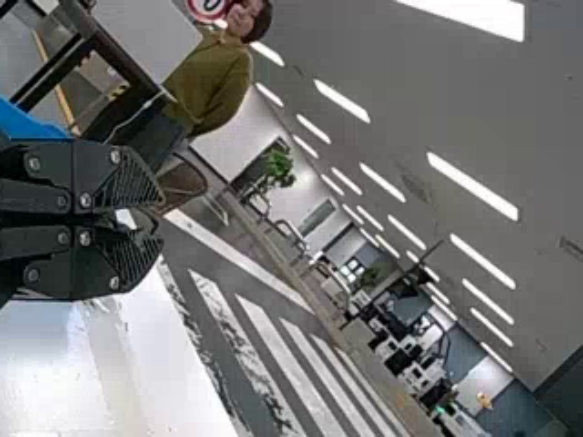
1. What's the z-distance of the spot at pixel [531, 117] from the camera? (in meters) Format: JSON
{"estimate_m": 2.94}
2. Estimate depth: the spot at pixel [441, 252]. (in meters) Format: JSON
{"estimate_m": 7.22}
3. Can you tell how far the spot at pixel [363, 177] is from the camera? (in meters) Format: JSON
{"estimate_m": 7.24}
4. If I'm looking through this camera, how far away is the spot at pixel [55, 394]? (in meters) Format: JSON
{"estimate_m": 0.33}
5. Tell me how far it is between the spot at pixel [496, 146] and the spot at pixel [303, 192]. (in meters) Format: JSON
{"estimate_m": 4.78}
